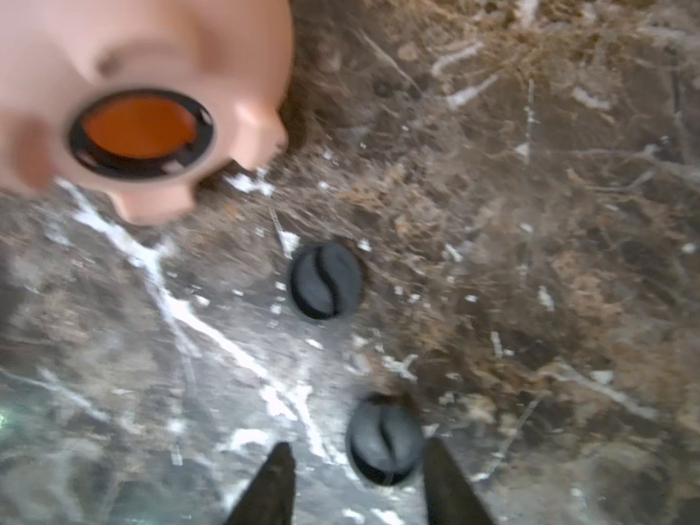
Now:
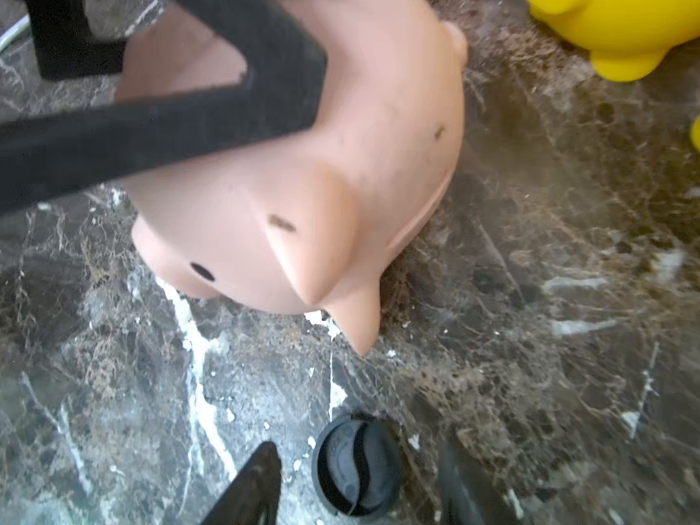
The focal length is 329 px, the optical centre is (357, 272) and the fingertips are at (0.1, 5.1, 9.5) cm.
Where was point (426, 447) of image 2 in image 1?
[375, 245]
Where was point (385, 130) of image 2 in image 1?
out of view
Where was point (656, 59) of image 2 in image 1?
out of view
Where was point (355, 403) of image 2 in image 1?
[306, 239]
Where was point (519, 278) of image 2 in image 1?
[411, 72]
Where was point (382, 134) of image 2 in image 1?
out of view
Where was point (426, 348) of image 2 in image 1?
[350, 167]
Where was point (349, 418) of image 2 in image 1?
[305, 250]
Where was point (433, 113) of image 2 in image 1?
out of view
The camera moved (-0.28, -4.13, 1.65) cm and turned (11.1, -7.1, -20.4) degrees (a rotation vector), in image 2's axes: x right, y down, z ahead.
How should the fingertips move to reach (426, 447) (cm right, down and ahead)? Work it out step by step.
Match in image 1: (375, 245)
Lens distortion: small, but non-square pixels can throw off triangulation
Depth ≈ 13.1 cm
Right of the camera ≈ 2.8 cm
Down from the camera ≈ 6.5 cm
From the fingertips = (right, down, depth) - fingertips = (2.8, 6.5, 13.1) - (0.1, 5.1, 9.5) = (2.7, 1.4, 3.6) cm
Between the fingers? no
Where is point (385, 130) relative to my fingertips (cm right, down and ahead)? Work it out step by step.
Match in image 1: out of view, so can't triangulate
Depth ≈ 7.9 cm
Right of the camera ≈ 0.7 cm
Down from the camera ≈ -3.2 cm
From the fingertips = (right, down, depth) - fingertips = (0.7, -3.2, 7.9) - (0.1, 5.1, 9.5) = (0.6, -8.3, -1.6) cm
Between the fingers? no
